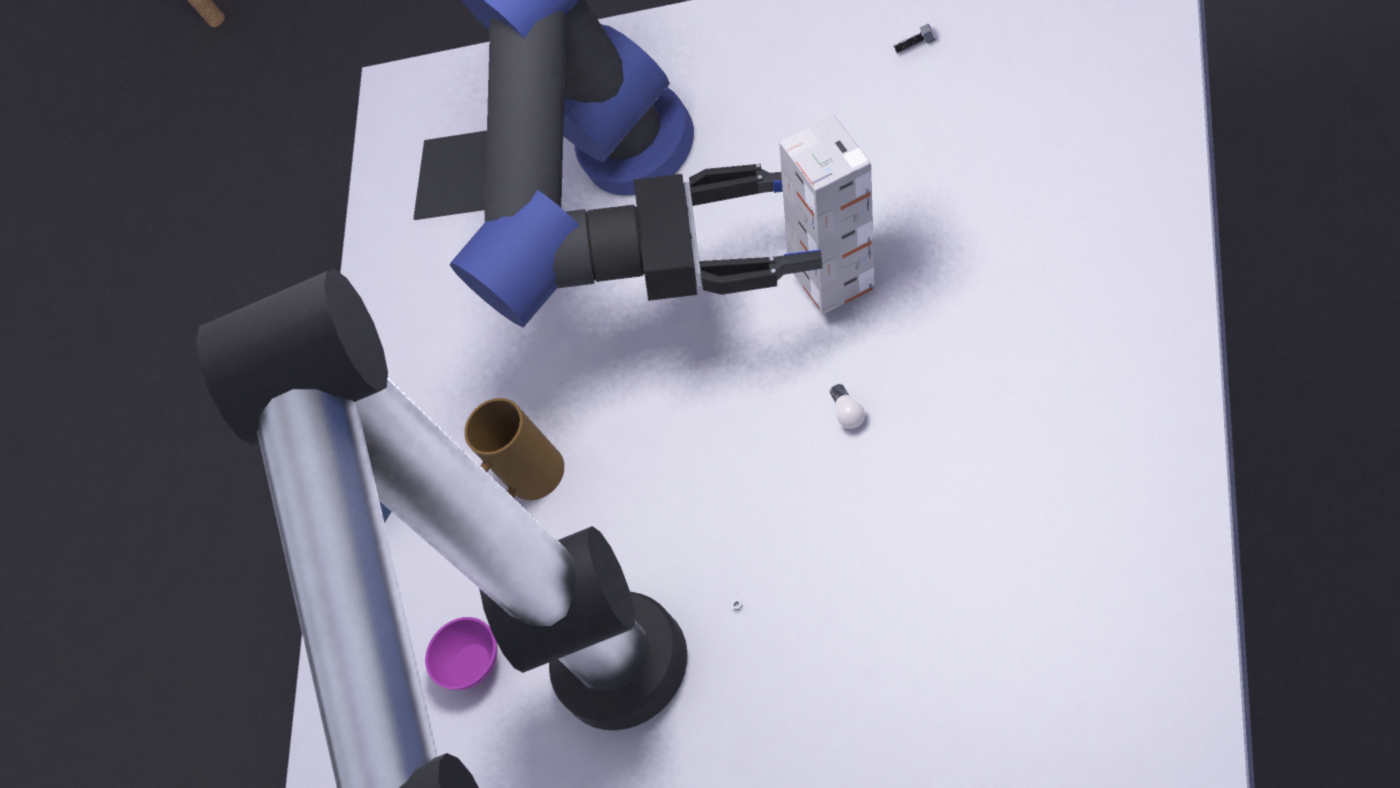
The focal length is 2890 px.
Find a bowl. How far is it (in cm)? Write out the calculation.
Pixel: (461, 654)
Edge pixels: (445, 624), (475, 684)
Span in the image = sqrt((475 - 445)^2 + (684 - 624)^2) = 67 px
Real span ≈ 7.1 cm
Depth = focal length * real span / span in the image = 2890 * 7.1 / 67 = 306.3 cm
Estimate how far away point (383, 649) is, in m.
2.253
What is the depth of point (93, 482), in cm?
413.9
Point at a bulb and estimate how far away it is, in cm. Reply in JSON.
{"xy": [847, 407], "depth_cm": 294.5}
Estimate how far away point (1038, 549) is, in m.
2.824
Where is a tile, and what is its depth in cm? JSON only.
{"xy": [452, 176], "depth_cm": 331.6}
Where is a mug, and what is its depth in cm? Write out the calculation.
Pixel: (514, 449)
Edge pixels: (475, 408), (550, 492)
Span in the image = sqrt((550 - 475)^2 + (492 - 408)^2) = 113 px
Real span ≈ 12.2 cm
Depth = focal length * real span / span in the image = 2890 * 12.2 / 113 = 312.0 cm
